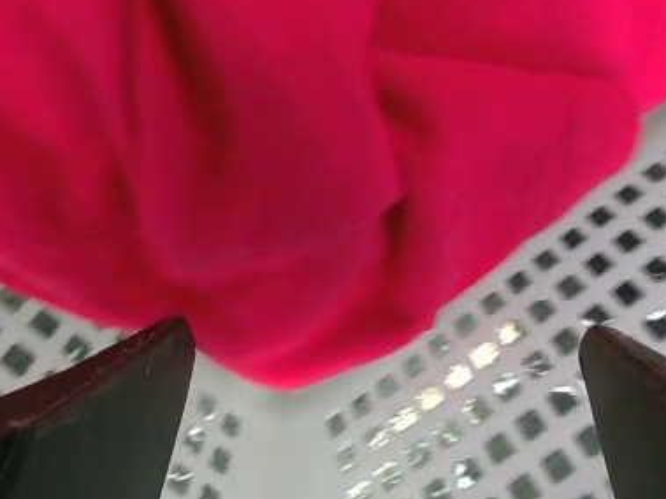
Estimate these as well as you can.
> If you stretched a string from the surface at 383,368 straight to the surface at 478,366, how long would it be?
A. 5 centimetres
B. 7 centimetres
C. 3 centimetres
C
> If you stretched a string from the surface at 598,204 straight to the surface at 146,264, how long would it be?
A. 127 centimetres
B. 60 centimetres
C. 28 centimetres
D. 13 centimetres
D
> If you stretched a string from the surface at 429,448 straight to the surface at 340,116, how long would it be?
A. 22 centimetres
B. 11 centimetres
B
